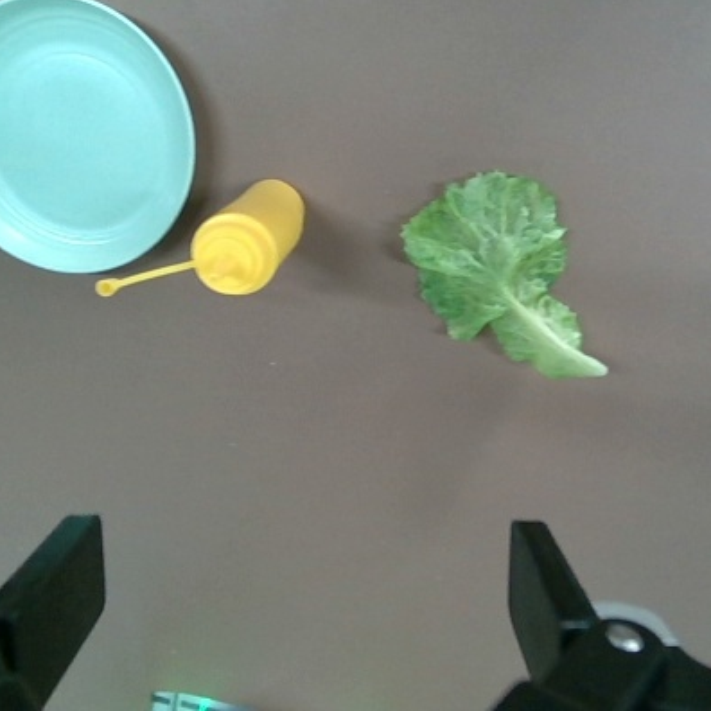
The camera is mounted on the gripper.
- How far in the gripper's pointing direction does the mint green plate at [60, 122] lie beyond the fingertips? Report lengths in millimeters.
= 369
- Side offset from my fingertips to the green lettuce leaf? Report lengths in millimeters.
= 104 right
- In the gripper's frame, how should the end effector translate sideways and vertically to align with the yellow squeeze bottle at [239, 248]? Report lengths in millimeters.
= 51 left, 53 up
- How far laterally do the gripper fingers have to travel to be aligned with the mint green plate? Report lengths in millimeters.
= 206 left
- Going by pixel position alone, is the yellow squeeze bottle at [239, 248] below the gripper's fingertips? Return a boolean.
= false
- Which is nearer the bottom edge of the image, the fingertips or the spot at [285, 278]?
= the fingertips
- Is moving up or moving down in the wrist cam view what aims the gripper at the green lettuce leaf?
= up
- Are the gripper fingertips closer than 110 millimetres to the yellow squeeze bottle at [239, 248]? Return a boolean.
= false
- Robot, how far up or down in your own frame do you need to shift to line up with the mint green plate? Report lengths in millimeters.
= 137 up
